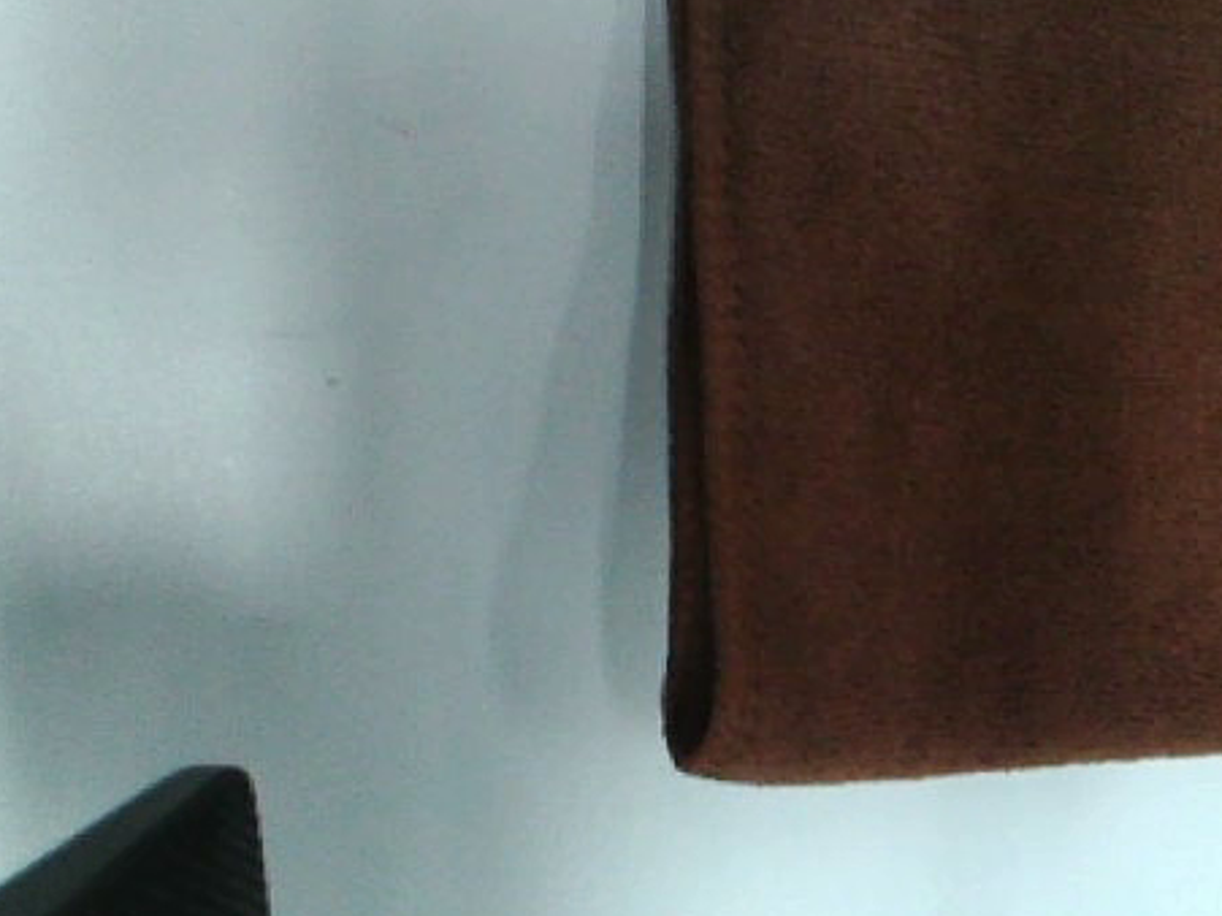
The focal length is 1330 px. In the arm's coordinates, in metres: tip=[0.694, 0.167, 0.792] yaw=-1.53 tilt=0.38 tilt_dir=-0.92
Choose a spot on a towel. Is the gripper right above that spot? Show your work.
Towel: pixel (1117, 321)
Where the gripper would land: (611, 679)
Error right in the picture ~ 0.072 m
Error up in the picture ~ 0.047 m
Picture right, in the arm's axes = (cos(yaw), sin(yaw)) = (cos(-1.53), sin(-1.53)) = (0.041, -0.999)
Picture up, in the arm's axes = (-sin(yaw), cos(yaw)) = (0.999, 0.041)
Move = error right * picture right + error up * picture up = 0.072 * (0.041, -0.999) + 0.047 * (0.999, 0.041) = (0.050, -0.070) m
New position = tip + move = (0.694, 0.167) + (0.050, -0.070) = (0.744, 0.097) m
Distance to move = sqrt(0.050**2 + (-0.070)**2) = 0.086 m
Lined up (within 0.02 m)? 0.086 >= 0.02, so no
